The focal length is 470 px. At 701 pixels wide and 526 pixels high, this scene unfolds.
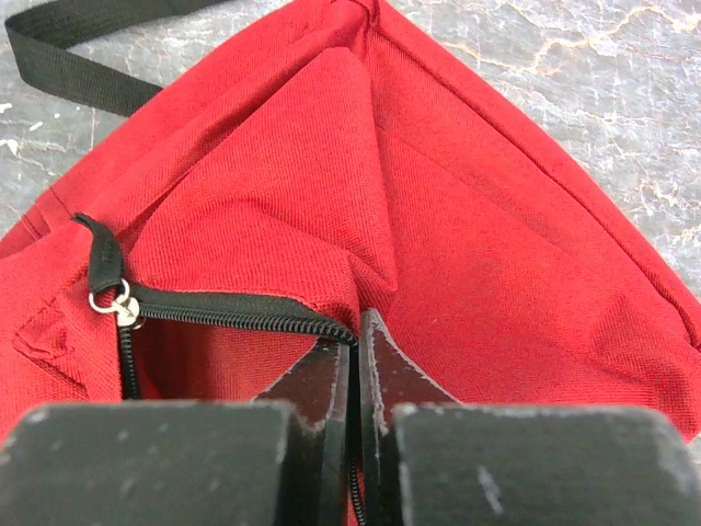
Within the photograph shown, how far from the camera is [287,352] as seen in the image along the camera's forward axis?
0.166 meters

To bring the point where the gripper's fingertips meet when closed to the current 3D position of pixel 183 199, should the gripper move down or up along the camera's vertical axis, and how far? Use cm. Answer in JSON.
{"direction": "up", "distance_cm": 4.1}

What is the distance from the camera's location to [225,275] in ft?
0.491

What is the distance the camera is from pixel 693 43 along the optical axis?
1.370 ft

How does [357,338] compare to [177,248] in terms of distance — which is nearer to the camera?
[357,338]

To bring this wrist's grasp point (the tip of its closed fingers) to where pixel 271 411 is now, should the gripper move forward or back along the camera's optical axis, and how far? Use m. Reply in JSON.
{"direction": "back", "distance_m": 0.114}

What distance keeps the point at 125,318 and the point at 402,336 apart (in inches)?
4.35

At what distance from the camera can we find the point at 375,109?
0.243 meters

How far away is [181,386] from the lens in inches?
7.01

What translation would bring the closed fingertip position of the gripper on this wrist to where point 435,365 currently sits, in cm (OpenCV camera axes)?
(3.5, 2.7, 5.6)

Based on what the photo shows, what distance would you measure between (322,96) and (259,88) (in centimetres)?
3.1

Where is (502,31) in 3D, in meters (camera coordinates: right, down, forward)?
(0.121, -0.184, 0.372)

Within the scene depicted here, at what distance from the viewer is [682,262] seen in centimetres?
38.1

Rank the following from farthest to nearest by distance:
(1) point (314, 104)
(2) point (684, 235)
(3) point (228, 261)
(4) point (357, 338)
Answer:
1. (2) point (684, 235)
2. (1) point (314, 104)
3. (3) point (228, 261)
4. (4) point (357, 338)

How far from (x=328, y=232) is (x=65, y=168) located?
203 millimetres

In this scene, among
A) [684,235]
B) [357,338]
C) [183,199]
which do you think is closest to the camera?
[357,338]

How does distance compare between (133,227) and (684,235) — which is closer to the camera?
(133,227)

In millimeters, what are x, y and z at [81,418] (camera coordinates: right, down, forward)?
(-20, 11, 35)

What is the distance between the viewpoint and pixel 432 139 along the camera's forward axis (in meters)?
0.238

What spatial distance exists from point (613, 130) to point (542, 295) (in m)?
0.246

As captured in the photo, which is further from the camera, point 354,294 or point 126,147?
point 126,147

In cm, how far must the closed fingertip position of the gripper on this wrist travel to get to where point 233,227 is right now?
5.5

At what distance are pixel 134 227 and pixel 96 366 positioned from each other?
0.188 feet

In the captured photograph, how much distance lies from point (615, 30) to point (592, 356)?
33.2 cm

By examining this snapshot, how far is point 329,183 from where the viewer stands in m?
0.185

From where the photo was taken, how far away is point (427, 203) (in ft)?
0.747

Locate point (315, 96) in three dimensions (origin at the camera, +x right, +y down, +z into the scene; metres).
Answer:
(-0.015, -0.072, 0.206)
